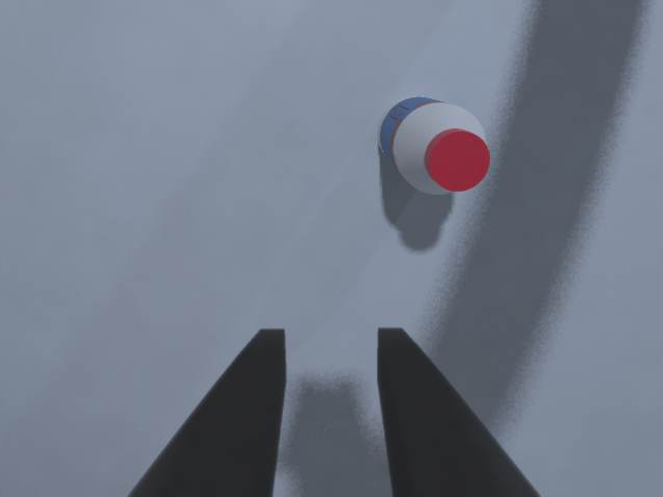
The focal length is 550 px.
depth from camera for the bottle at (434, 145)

27.0 cm.

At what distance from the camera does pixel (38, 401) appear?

45.1 cm.

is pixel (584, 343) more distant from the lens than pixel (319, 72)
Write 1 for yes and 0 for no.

1

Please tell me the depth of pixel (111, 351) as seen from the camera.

43.9 cm.

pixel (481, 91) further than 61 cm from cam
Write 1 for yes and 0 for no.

0

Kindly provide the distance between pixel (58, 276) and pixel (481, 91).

34.3 cm.

